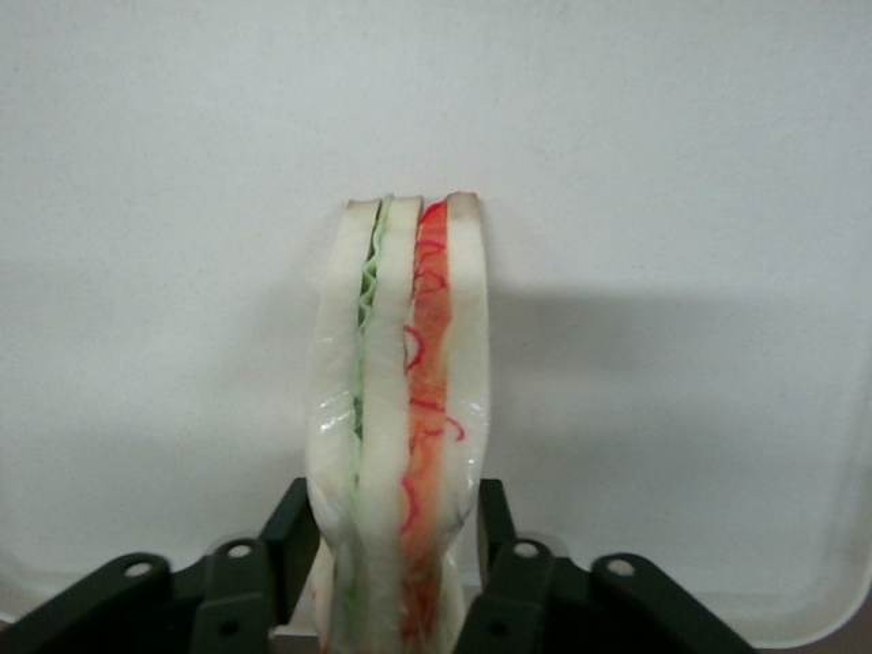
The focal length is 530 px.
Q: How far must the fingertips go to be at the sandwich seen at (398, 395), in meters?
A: About 0.046 meters straight-line.
